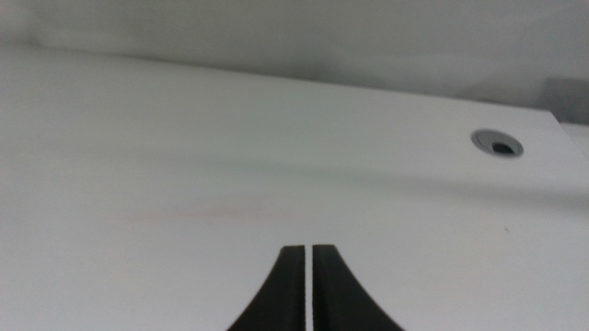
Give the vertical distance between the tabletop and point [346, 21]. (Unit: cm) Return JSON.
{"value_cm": 8.1}

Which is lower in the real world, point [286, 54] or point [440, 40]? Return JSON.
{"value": "point [286, 54]"}

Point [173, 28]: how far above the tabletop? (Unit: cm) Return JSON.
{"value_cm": 4.9}

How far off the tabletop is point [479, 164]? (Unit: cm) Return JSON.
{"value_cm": 0.0}

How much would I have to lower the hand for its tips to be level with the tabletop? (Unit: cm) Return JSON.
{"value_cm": 14.5}

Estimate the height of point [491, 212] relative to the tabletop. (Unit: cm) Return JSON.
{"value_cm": 0.0}

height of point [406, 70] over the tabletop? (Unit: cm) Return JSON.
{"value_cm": 2.4}

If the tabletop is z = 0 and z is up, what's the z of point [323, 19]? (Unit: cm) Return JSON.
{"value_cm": 8.1}

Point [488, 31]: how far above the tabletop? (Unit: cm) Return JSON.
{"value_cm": 8.6}

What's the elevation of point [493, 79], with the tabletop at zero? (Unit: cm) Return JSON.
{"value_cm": 2.2}

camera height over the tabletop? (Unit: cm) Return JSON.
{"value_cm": 24.1}

